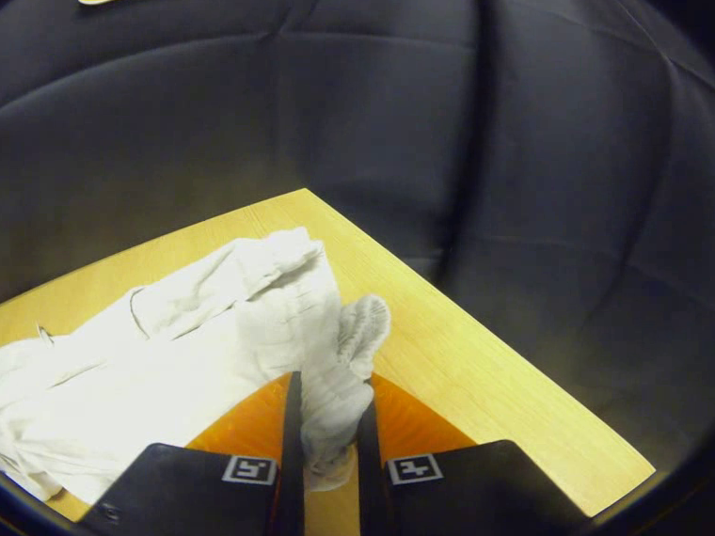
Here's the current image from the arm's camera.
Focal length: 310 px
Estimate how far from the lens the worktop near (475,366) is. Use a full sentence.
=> The camera sees the worktop near (475,366) at a depth of 17.3 centimeters.
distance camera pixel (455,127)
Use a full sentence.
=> In camera coordinates, pixel (455,127) has a depth of 38.1 centimeters.
